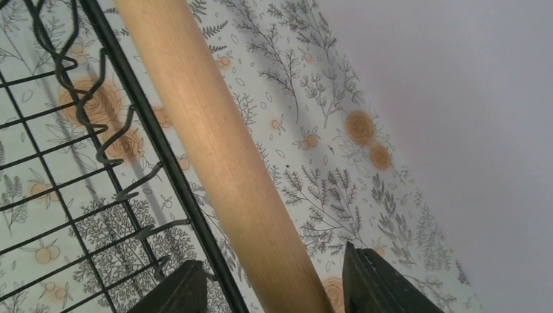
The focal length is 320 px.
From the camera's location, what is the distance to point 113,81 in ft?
0.867

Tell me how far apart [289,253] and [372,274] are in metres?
0.021

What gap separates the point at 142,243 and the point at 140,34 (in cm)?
20.9

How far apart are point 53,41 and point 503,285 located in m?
0.491

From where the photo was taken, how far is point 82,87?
0.834 ft

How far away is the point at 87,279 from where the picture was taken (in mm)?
230

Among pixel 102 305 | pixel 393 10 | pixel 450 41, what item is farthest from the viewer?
pixel 393 10

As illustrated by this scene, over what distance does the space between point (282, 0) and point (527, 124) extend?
0.846ft

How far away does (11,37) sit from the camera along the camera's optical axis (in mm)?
241

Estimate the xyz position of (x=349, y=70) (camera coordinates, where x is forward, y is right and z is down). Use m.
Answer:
(0.367, 0.083, -0.098)

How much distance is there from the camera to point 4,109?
0.230 meters

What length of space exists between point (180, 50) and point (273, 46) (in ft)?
0.875

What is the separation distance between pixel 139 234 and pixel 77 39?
169 millimetres

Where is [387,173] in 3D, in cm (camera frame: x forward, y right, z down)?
(36.1, 12.5, 2.0)

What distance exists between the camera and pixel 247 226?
82 millimetres

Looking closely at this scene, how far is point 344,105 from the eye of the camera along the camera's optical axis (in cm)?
35.4

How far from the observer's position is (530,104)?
24.7 cm

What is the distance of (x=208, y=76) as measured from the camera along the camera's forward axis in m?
0.084

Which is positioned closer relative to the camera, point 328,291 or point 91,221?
point 91,221

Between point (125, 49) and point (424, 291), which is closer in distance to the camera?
point (125, 49)

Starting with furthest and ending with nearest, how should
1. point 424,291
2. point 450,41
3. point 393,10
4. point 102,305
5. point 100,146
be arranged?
1. point 424,291
2. point 393,10
3. point 450,41
4. point 100,146
5. point 102,305

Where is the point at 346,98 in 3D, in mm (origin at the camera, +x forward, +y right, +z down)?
(358, 77, -65)

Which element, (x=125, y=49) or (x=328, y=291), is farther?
(x=328, y=291)
